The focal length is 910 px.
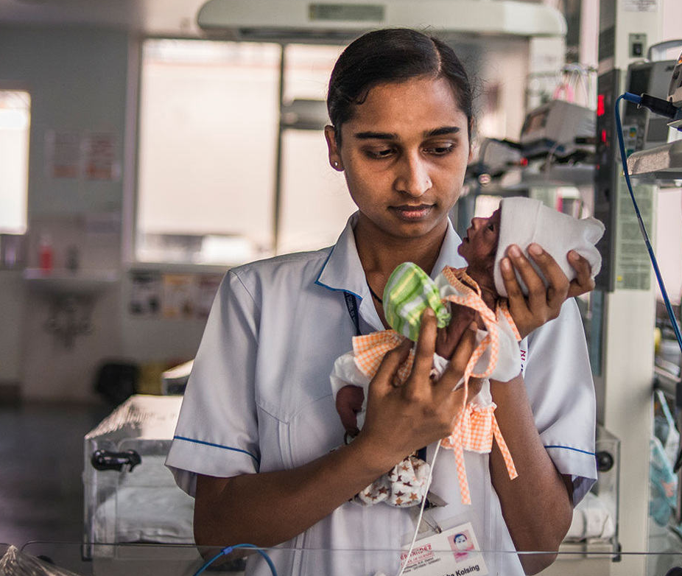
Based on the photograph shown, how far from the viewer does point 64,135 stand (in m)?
7.32

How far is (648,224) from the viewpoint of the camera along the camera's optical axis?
2.13 meters

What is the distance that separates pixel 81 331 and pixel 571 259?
683 centimetres

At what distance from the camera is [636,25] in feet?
6.94

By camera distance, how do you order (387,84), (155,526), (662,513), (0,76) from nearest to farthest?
(387,84), (155,526), (662,513), (0,76)

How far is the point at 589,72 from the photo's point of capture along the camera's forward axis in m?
3.18

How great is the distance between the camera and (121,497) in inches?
78.0

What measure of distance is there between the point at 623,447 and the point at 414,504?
1183 mm

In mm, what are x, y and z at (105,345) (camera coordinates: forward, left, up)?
(7362, 1922, -472)

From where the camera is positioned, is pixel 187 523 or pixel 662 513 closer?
pixel 187 523

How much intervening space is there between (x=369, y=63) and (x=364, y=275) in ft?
0.89

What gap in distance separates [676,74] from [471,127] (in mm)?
261

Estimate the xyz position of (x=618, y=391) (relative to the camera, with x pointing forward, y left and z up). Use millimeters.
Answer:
(2130, -651, -243)

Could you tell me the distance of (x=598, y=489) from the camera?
209cm

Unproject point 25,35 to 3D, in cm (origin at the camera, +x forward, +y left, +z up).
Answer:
(735, 255, 204)

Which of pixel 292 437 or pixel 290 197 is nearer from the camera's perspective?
pixel 292 437

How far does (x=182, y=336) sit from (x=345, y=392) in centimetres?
648

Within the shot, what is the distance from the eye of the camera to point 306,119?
4312 millimetres

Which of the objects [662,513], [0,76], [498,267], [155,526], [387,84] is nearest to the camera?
[498,267]

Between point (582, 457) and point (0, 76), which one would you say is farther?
point (0, 76)

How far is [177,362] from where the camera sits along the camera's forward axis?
23.3ft

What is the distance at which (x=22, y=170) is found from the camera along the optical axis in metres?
7.59

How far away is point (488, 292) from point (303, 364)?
31cm
